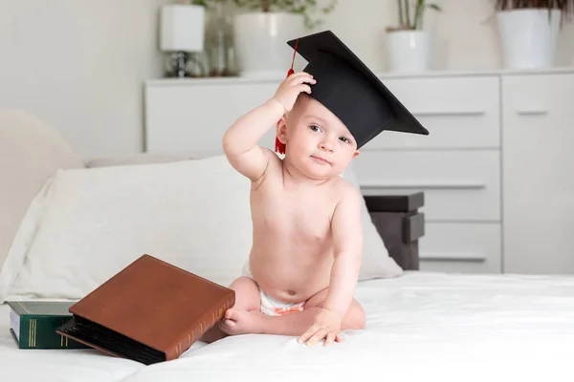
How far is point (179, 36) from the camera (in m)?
3.367
